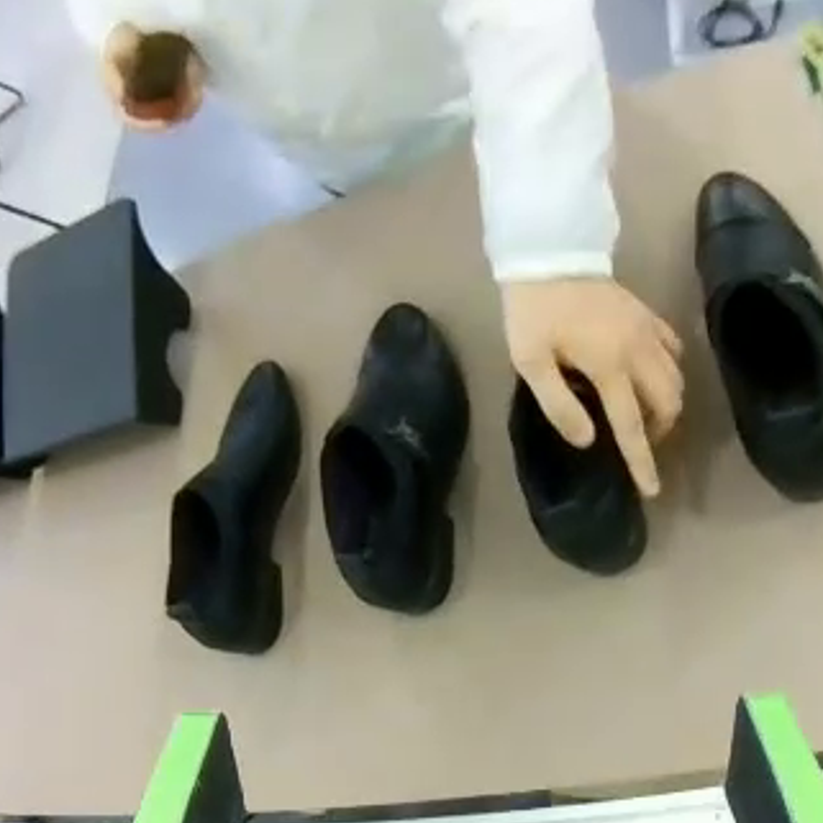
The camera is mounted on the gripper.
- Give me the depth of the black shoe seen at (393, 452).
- Close to 66.9 centimetres.
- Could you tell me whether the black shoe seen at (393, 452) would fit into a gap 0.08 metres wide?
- No.
